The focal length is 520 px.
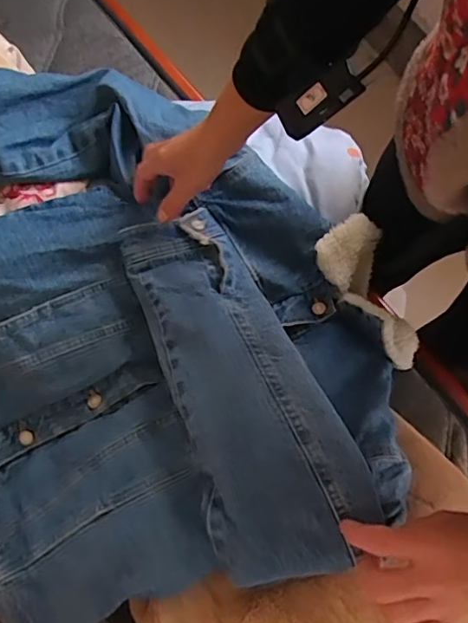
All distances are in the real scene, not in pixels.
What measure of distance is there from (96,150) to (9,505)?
44.1cm

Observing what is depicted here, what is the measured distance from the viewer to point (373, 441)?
54.0cm

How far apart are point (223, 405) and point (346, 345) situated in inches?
7.45

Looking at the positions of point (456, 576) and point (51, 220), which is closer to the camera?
point (456, 576)

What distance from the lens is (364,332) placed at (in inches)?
24.19

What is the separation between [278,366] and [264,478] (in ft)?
0.366

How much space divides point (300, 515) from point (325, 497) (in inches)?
1.03

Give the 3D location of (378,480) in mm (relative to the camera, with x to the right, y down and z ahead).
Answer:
(142, 165, 525)

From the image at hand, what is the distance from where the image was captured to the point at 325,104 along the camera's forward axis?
16.73 inches

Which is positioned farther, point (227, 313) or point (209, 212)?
point (209, 212)

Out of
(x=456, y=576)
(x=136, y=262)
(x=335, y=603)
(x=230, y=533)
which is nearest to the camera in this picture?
(x=456, y=576)

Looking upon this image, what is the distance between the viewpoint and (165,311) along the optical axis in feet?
1.801

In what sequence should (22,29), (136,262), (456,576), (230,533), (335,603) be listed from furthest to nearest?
(22,29)
(136,262)
(335,603)
(230,533)
(456,576)

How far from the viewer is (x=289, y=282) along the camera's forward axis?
0.643 metres

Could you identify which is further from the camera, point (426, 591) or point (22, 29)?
point (22, 29)

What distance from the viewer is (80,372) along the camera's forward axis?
59.7 centimetres

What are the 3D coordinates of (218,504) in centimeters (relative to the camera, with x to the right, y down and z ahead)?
(-1.3, 16.7, 46.0)

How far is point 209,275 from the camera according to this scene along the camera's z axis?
0.577 m

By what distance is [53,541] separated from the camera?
56.9cm

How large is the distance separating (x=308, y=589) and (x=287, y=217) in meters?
0.399

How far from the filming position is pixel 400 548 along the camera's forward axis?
1.334ft

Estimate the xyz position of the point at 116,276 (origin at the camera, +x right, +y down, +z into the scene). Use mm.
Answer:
(-141, -43, 618)

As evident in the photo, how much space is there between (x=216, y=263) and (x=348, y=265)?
164mm
